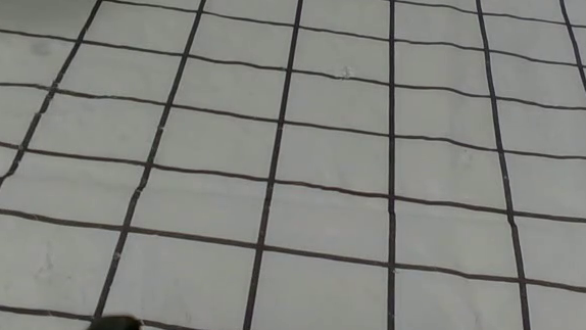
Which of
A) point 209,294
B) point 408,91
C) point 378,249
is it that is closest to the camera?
point 209,294

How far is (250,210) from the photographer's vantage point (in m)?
0.366

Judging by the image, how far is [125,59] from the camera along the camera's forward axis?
43.9 centimetres

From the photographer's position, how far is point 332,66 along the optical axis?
45.7cm

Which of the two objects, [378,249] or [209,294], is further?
[378,249]

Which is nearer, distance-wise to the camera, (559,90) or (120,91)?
(120,91)

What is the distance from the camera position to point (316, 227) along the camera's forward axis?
14.29 inches

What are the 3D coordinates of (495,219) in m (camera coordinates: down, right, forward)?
(0.022, 0.084, 0.379)

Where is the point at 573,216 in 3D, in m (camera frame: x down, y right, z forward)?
(0.022, 0.119, 0.387)

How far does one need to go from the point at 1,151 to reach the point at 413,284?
0.561 ft

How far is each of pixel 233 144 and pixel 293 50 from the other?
87 millimetres

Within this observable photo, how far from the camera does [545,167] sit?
41.2 centimetres

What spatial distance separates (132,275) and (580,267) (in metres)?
0.173

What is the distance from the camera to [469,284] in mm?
348

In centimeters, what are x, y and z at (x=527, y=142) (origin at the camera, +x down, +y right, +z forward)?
(-1.0, 10.9, 42.5)

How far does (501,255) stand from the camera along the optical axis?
363mm

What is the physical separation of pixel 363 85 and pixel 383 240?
110 mm

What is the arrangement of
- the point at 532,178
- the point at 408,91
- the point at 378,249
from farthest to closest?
the point at 408,91
the point at 532,178
the point at 378,249

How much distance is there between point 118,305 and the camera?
320 millimetres

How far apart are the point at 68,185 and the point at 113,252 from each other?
0.041 metres

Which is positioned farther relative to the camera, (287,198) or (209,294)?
(287,198)

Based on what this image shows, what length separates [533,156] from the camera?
0.417 meters

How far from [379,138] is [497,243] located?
0.077 m
